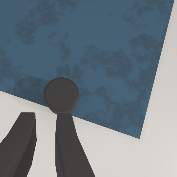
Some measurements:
> The gripper tips — how far from the cylinder? (Unit: cm)
4.4
